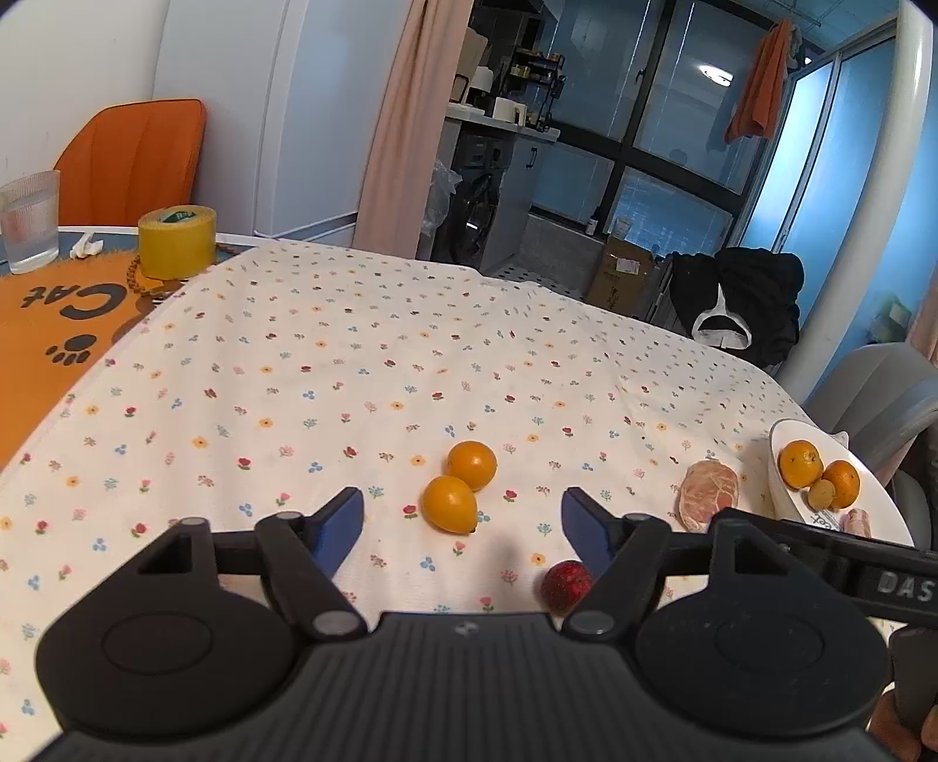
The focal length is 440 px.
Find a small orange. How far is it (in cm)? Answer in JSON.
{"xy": [470, 461], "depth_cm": 21.5}
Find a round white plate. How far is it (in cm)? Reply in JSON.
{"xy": [783, 435], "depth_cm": 29.8}
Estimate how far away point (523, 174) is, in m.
2.177
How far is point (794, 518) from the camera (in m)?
0.215
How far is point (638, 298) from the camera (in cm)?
230.2
